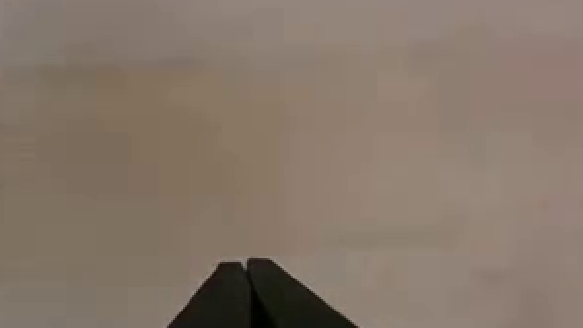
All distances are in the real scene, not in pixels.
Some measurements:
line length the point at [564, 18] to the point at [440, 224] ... 0.06 m
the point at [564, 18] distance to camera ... 0.17 m
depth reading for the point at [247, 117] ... 0.15 m
